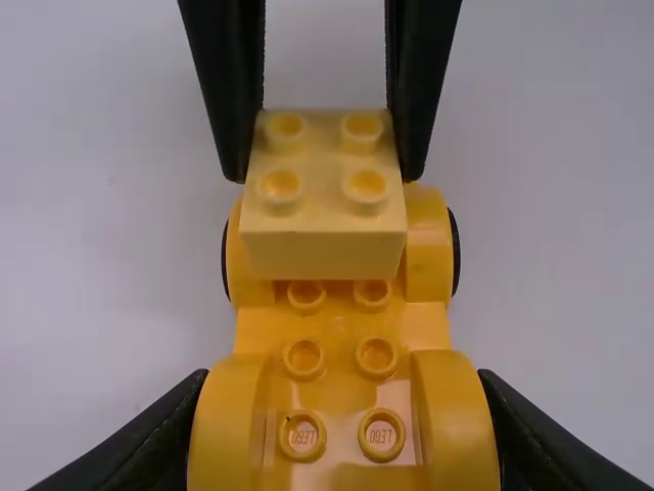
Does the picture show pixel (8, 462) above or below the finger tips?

below

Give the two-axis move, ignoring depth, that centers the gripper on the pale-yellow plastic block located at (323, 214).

left by 0.1in; up by 1.8in

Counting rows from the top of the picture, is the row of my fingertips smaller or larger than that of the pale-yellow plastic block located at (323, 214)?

larger

